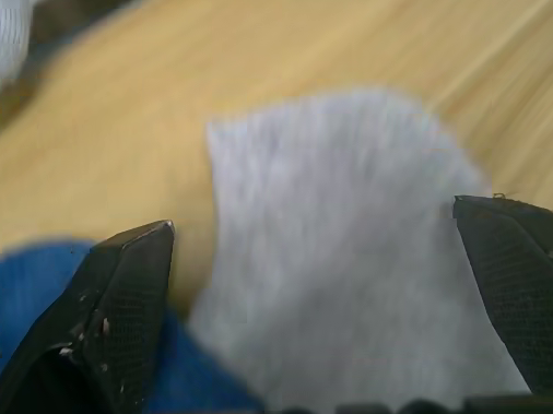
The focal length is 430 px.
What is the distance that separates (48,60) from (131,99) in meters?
0.04

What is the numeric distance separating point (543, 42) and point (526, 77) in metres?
0.02

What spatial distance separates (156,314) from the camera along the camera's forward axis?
92 millimetres

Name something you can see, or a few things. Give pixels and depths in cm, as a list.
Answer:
- grey sock (348, 267): 10.8 cm

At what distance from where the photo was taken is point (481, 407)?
0.06 m

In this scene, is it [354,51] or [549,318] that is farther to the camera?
[354,51]

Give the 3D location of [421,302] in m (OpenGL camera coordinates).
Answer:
(0.035, -0.023, -0.103)

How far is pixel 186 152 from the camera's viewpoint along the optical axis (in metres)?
0.13

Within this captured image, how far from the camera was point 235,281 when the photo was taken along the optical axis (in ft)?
0.35

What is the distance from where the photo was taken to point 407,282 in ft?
0.35

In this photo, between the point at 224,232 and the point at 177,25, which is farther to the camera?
the point at 177,25

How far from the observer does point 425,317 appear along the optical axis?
3.99 inches

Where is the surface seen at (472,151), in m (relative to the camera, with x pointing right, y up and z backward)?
(0.062, 0.017, -0.133)

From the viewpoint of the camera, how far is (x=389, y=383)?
0.10 metres

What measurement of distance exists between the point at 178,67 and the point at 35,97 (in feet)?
0.16

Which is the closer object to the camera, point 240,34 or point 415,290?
point 415,290

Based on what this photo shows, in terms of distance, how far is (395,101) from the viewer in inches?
5.42

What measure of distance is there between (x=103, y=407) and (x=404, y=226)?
0.08 m
